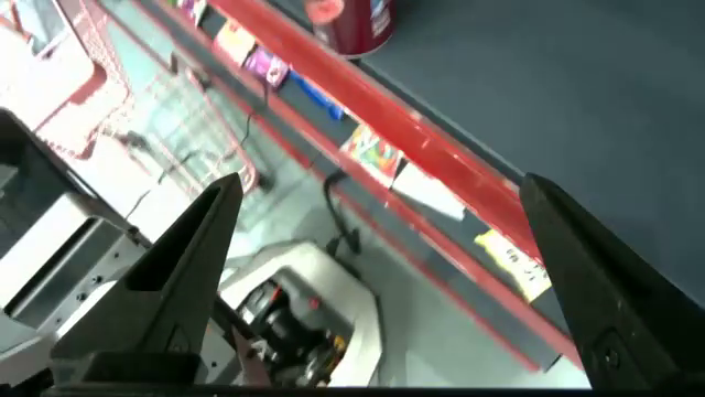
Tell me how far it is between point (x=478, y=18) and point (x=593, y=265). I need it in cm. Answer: 24.7
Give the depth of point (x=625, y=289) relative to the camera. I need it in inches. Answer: 3.1
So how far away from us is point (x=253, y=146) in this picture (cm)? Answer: 140.2
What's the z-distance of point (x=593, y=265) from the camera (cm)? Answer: 8.4
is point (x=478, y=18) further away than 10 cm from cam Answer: yes
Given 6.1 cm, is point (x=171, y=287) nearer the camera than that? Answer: no
